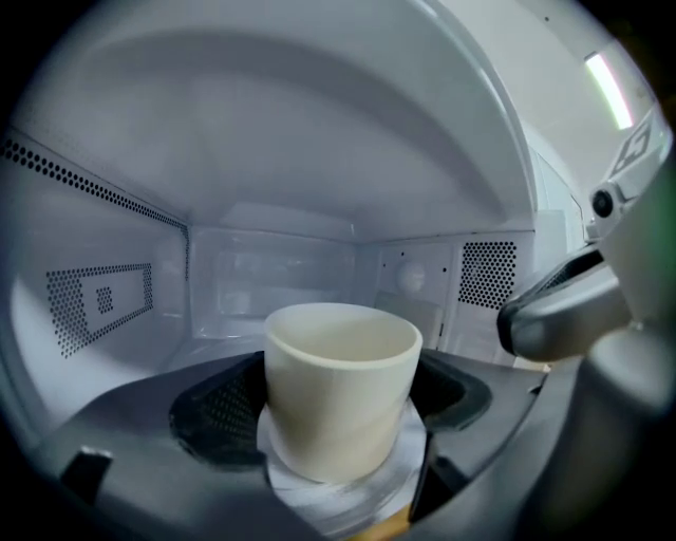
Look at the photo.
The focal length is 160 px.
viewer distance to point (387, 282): 22.9 cm
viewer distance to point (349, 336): 10.1 cm
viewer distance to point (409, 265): 19.3 cm
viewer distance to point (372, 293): 25.7 cm
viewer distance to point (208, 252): 20.9 cm
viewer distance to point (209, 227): 20.6 cm
